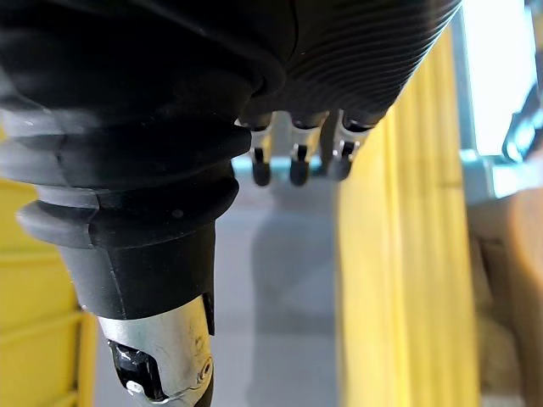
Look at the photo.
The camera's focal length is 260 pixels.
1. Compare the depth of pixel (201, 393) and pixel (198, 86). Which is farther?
Pixel (201, 393) is the more distant one.
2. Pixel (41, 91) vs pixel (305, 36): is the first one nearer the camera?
Yes.
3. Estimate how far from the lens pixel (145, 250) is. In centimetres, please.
Around 6.6 centimetres.
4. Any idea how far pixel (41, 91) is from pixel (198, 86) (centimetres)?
~2.7 centimetres
